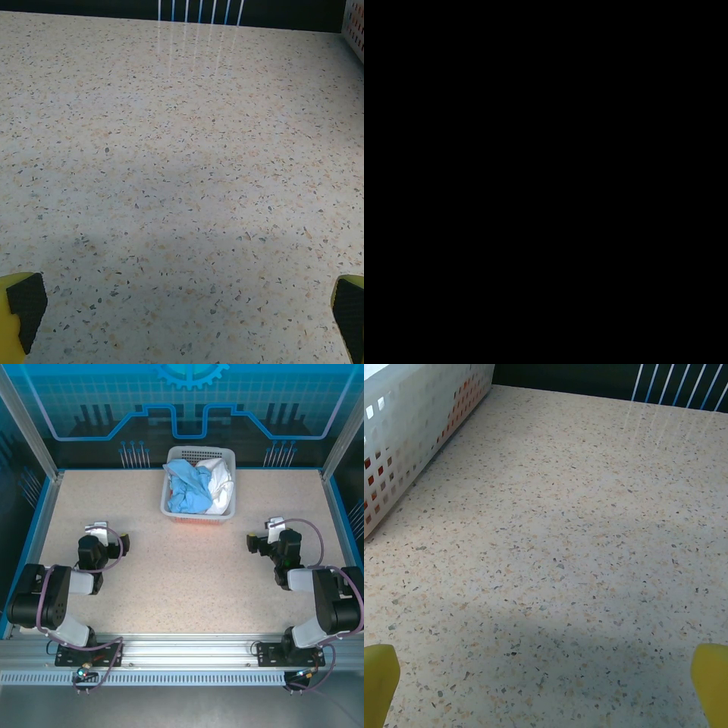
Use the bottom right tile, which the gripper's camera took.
Question: Fingertips to the white plastic lattice basket at pixel (386, 447), what's the distance? A rough figure will do.
Answer: 175 millimeters

